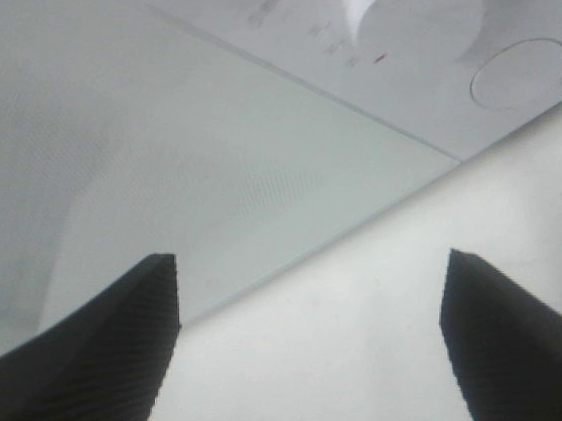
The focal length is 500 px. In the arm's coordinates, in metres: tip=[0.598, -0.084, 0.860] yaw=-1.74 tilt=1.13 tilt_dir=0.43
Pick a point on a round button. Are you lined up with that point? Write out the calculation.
Round button: at (520, 72)
Where the gripper would land if it went straight down: (551, 339)
Gap right in the picture ≈ 0.031 m, ignoring height (the point only appears left of the landing spot because of the viewpoint)
Gap up in the picture ≈ 0.083 m
Picture right, in the arm's axes = (cos(yaw), sin(yaw)) = (cos(-1.74), sin(-1.74)) = (-0.168, -0.986)
Picture up, in the arm's axes = (-sin(yaw), cos(yaw)) = (0.986, -0.168)
Move = gap right * picture right + gap up * picture up = 0.031 * (-0.168, -0.986) + 0.083 * (0.986, -0.168) = (0.077, -0.045) m
Target = tip + move = (0.598, -0.084) + (0.077, -0.045) = (0.675, -0.129) m
Distance to move = sqrt(0.077^2 + (-0.045)^2) = 0.089 m
Lined up (within 0.02 m)? 0.089 >= 0.02, so no
